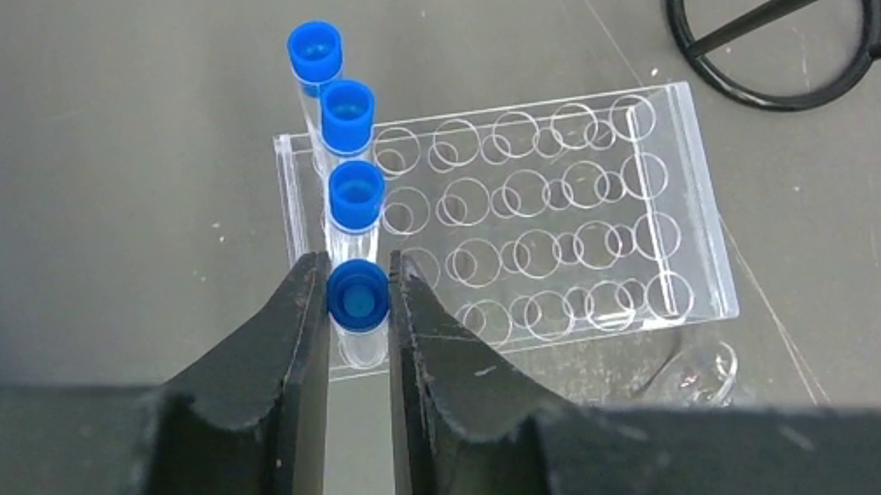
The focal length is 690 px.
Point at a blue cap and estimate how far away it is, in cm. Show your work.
Position in the image: (359, 284)
Opposite edges: (359, 259), (359, 331)
Apparent size = 331 - 259 = 72 px
Real size ≈ 1.4 cm
Distance from the camera = focal length · real size / apparent size = 690 · 1.4 / 72 = 13.4 cm
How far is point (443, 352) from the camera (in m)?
0.091
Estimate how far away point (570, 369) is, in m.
0.235
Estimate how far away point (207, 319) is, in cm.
23.5
